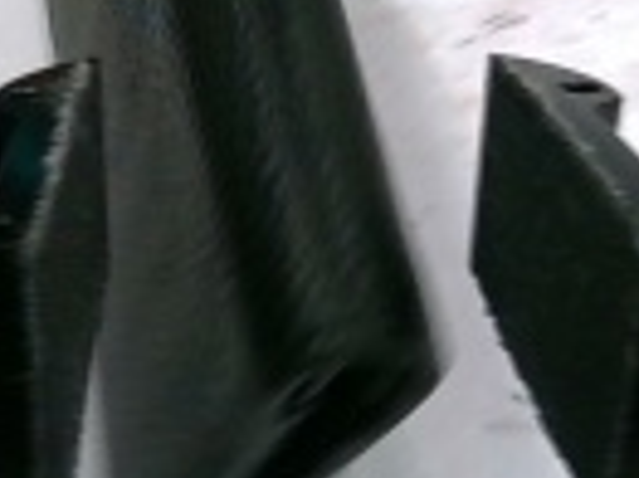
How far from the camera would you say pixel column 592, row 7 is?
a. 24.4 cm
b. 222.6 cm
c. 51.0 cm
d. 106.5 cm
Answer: a.
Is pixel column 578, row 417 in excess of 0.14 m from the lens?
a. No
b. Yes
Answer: a.
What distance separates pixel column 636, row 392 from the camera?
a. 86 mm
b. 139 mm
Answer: a.
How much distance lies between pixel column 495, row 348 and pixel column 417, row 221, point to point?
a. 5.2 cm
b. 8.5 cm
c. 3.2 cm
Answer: c.
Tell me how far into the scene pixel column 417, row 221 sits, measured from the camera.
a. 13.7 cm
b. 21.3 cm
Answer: b.
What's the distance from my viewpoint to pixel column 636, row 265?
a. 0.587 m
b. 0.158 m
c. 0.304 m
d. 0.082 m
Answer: d.
